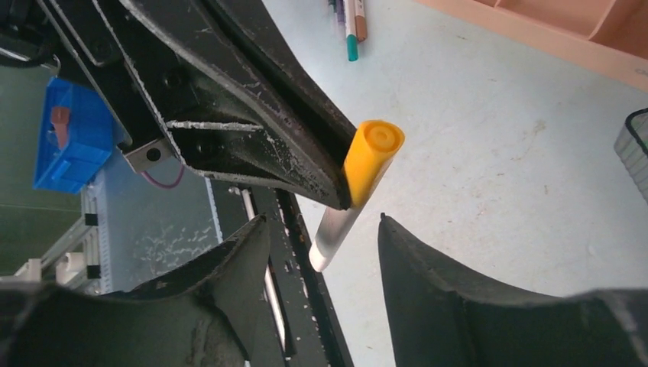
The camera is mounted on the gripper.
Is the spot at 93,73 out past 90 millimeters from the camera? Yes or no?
yes
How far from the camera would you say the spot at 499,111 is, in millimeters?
307 millimeters
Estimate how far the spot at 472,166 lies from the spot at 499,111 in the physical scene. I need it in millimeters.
57 millimeters
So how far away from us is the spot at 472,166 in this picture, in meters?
0.313 meters
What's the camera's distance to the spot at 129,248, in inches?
25.3 inches
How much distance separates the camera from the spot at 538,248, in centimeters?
27.3 centimeters
